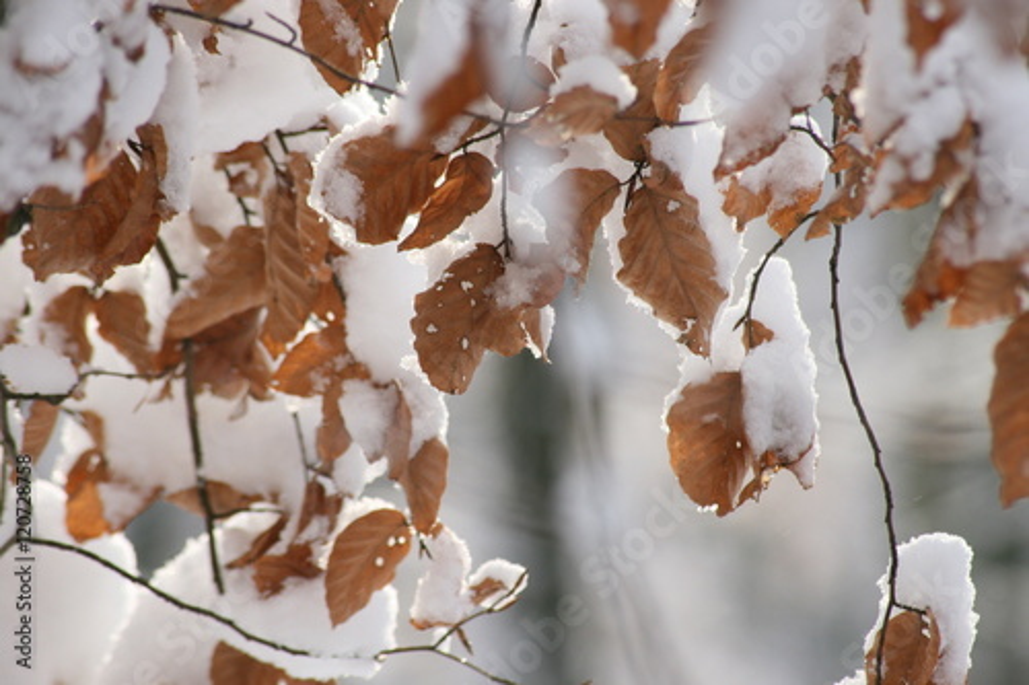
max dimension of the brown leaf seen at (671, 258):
68 millimeters
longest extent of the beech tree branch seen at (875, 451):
167 millimeters
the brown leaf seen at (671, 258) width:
35 millimeters
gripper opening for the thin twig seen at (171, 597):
4 millimeters
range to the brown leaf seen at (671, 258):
546 millimeters
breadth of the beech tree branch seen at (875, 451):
3 millimeters
